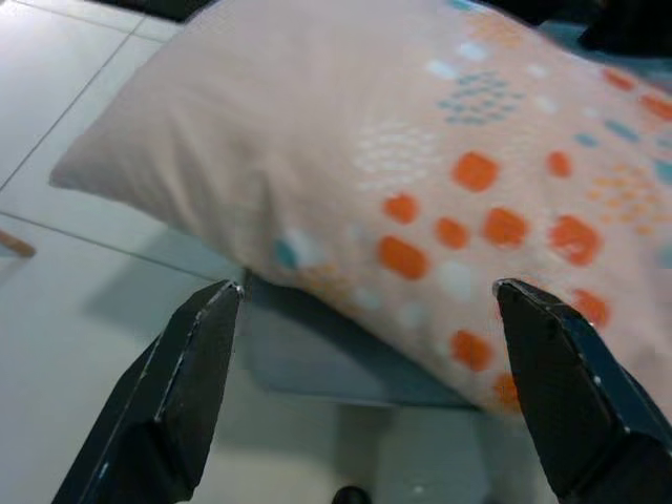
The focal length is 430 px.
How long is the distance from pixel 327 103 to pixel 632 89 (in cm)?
25.1

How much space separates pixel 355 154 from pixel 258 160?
0.062m

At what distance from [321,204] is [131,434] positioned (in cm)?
20.8

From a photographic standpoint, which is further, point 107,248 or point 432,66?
point 107,248

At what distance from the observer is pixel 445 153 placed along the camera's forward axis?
10.43 inches

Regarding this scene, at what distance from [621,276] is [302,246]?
189 millimetres

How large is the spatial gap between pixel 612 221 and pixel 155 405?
0.912 feet

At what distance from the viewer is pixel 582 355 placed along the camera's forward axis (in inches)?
3.03

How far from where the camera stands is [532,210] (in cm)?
25.3

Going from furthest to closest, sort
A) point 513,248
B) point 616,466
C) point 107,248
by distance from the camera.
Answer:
point 107,248, point 513,248, point 616,466

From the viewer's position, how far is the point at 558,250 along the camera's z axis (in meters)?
0.247

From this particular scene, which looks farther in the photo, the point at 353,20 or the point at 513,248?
the point at 353,20

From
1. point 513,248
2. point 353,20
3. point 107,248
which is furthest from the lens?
point 107,248

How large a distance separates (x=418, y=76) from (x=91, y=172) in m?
0.241

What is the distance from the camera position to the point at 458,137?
10.61 inches

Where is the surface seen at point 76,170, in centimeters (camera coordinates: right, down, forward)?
(-19.4, -6.1, 31.3)

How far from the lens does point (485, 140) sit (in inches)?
10.60

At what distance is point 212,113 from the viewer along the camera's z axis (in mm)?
284

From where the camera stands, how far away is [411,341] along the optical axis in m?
0.267

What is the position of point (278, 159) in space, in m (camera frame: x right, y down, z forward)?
(-0.038, -0.059, 0.271)

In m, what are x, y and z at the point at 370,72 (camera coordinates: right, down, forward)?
(0.021, -0.123, 0.290)

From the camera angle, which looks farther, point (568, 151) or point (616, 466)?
point (568, 151)

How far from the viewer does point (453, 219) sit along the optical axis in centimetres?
25.1
